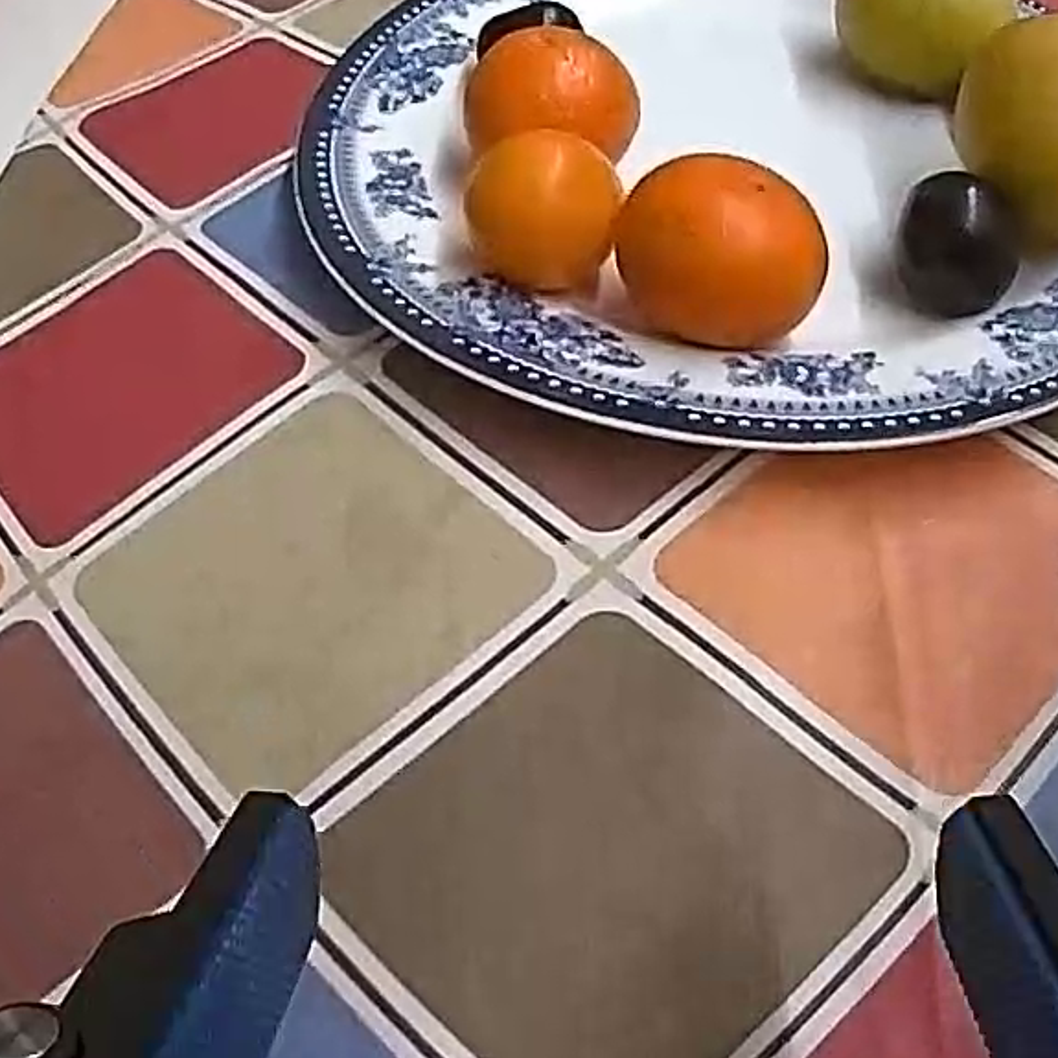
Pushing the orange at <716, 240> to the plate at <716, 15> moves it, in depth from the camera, farther
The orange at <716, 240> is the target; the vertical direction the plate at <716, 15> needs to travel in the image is down.
